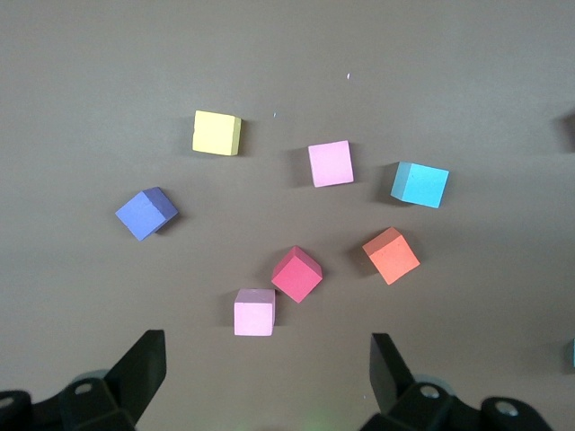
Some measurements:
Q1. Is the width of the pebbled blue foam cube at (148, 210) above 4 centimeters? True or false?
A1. true

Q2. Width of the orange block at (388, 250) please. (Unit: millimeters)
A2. around 61 millimeters

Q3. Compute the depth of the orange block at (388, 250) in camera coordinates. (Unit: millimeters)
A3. around 554 millimeters

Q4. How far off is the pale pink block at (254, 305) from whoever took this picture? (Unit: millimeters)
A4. around 578 millimeters

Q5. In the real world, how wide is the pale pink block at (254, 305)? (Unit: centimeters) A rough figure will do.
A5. around 7 centimeters

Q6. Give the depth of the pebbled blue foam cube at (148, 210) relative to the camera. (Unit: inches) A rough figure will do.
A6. around 22 inches

